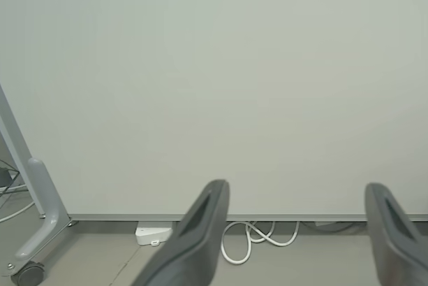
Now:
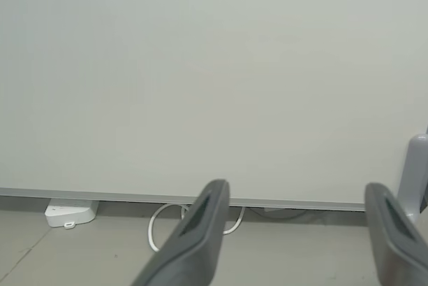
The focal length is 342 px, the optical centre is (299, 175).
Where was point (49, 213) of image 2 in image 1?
[139, 233]
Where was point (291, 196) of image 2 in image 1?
[339, 210]
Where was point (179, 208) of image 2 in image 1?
[243, 225]
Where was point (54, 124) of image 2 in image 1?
[146, 159]
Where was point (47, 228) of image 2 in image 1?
[137, 246]
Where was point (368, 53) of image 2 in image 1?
[399, 87]
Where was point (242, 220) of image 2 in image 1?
[297, 234]
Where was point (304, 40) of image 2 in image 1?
[347, 81]
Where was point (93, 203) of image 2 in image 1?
[172, 224]
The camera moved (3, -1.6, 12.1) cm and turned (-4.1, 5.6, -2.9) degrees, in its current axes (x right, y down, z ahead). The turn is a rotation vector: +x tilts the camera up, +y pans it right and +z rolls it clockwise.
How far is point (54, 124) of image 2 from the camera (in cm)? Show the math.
In image 1: (146, 159)
Lens distortion: too large to triangulate
Depth ≈ 61.4 cm
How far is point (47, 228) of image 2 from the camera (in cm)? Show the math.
In image 1: (137, 246)
Lens distortion: too large to triangulate
Depth ≈ 72.0 cm
